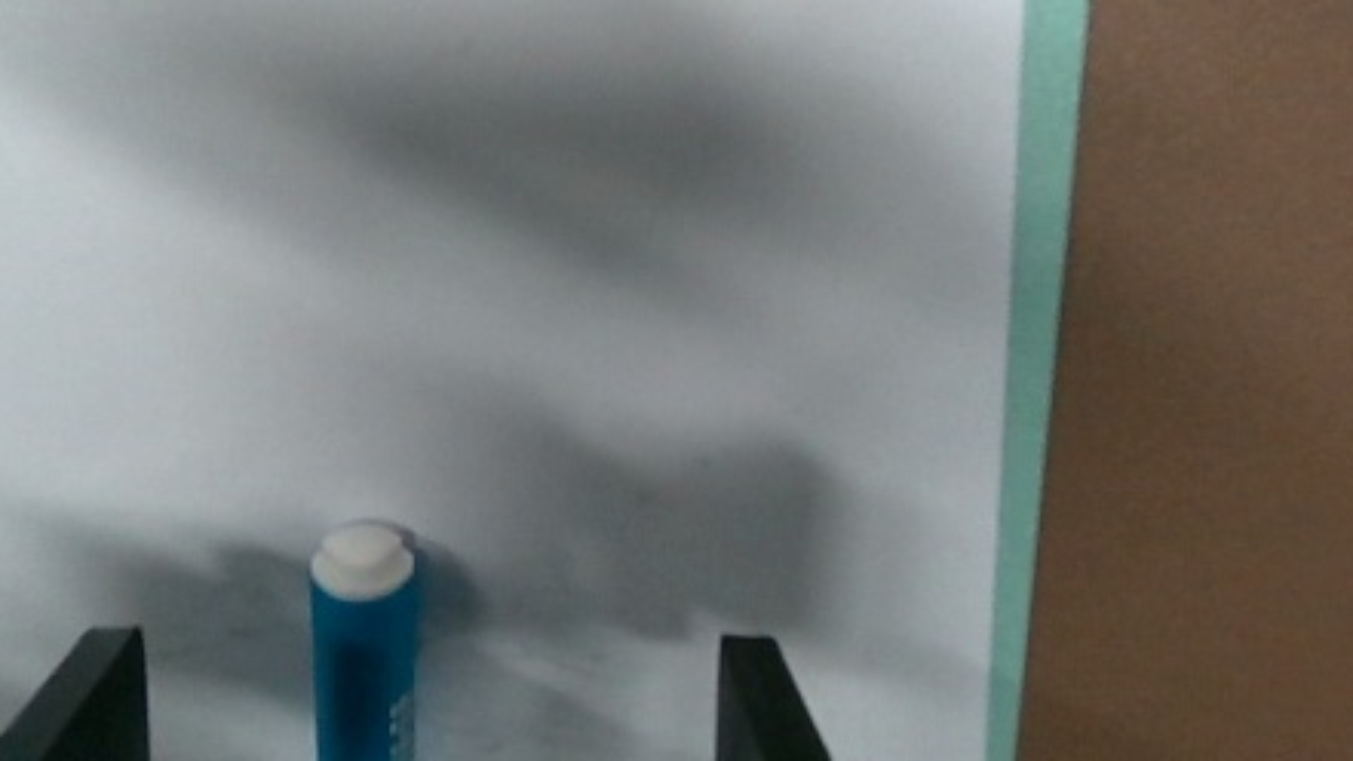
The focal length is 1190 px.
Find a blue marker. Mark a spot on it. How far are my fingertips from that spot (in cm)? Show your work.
Where the fingertips would meet: pixel (442, 683), depth ≈ 16.4 cm
Blue marker: pixel (360, 575), depth ≈ 17.7 cm
Ahead = object depth − fingertip depth = 17.7 − 16.4 = 1.3 cm
Right of the fingertips ≈ -1.3 cm
Down from the fingertips ≈ -1.1 cm
Distance = √(ahead² + right² + down²) = √(1.3² + (-1.3)² + (-1.1)²) = 2.1 cm
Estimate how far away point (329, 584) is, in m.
0.176
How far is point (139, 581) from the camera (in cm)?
18.9
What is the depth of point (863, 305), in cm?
17.0
